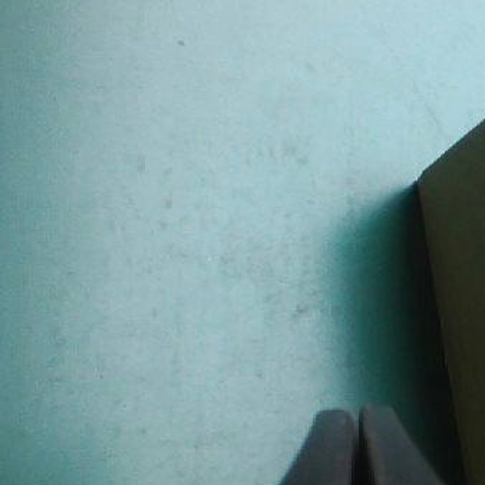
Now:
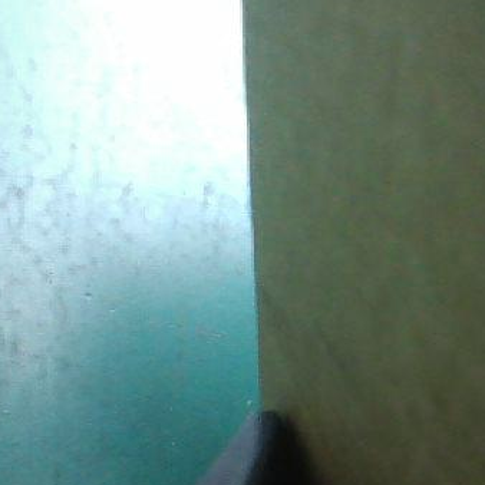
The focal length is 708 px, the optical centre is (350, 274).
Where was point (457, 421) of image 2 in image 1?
on the gripper
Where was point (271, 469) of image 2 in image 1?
on the gripper
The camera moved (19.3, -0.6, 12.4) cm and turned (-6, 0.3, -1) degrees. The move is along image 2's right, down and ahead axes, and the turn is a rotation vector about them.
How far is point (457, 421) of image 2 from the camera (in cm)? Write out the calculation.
Same point in image 1: it moves with the camera, so can't triangulate
Depth: about 6.0 cm
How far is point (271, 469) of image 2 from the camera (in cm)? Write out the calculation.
Same point in image 1: it moves with the camera, so can't triangulate
Depth: about 9.8 cm
